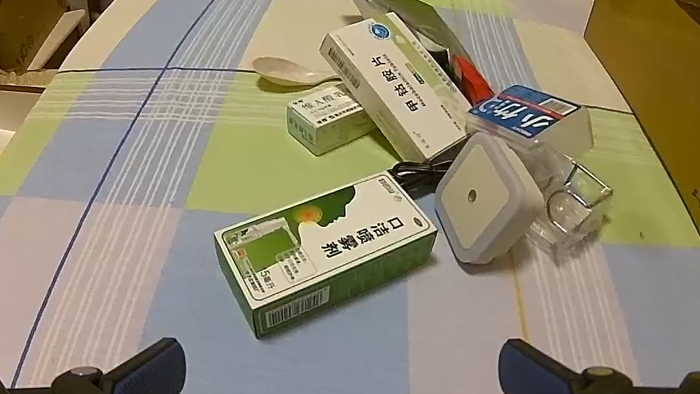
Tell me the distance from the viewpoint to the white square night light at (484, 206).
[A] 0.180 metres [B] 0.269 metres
[B] 0.269 metres
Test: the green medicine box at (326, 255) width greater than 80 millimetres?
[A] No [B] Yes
[A] No
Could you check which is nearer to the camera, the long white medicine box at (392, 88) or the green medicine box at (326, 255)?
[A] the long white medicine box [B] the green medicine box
[B] the green medicine box
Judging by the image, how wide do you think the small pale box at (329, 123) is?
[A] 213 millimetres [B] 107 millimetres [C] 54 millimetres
[C] 54 millimetres
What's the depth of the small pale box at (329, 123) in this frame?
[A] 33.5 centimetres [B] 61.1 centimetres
[A] 33.5 centimetres
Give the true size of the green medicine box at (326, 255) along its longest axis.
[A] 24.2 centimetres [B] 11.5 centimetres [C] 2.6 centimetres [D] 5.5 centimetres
[B] 11.5 centimetres
